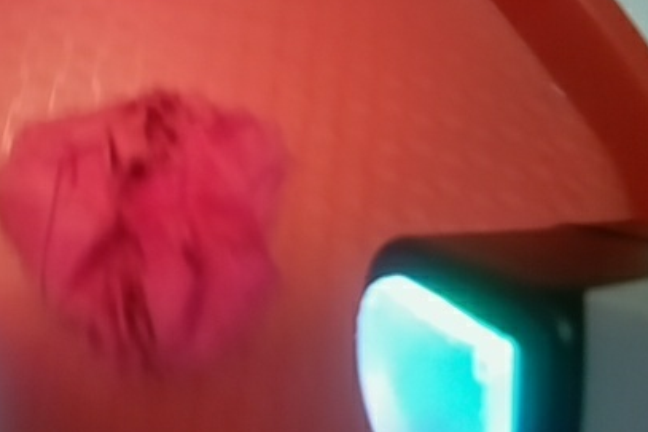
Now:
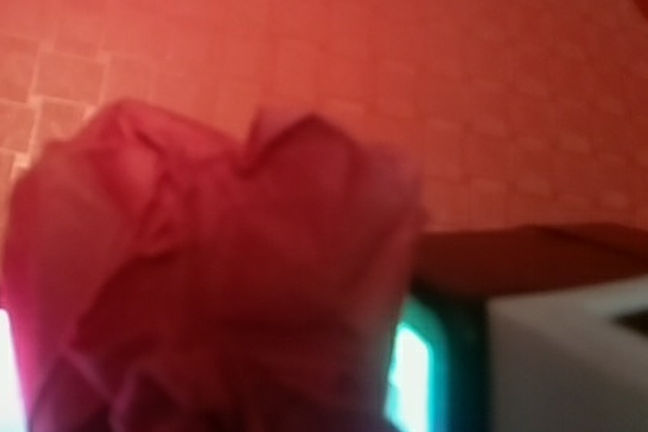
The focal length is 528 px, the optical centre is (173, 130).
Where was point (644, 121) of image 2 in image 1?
[482, 71]
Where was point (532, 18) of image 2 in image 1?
[397, 0]
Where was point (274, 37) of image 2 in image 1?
[216, 9]
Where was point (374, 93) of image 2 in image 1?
[280, 45]
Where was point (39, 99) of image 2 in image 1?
[70, 43]
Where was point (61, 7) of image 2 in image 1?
out of view
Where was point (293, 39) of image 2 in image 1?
[229, 11]
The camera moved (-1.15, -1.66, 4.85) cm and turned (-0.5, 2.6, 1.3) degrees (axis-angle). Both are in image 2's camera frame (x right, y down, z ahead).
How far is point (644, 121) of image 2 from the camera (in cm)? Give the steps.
Same point in image 1: (482, 71)
Lens distortion: too large to triangulate
Depth by eye ≈ 8.8 cm
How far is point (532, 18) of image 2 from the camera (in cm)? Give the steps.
Same point in image 1: (397, 0)
Lens distortion: too large to triangulate
Depth by eye ≈ 8.8 cm
